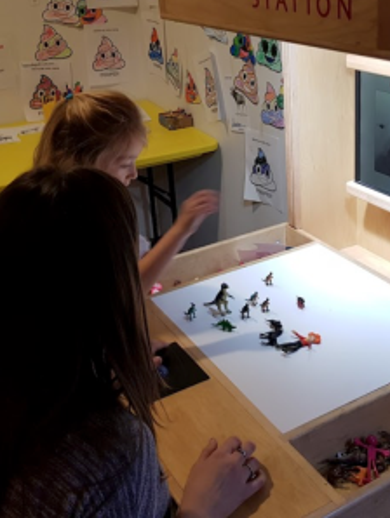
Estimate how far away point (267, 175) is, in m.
2.180
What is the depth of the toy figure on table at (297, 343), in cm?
125.5
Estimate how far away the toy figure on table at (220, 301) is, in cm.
139.0
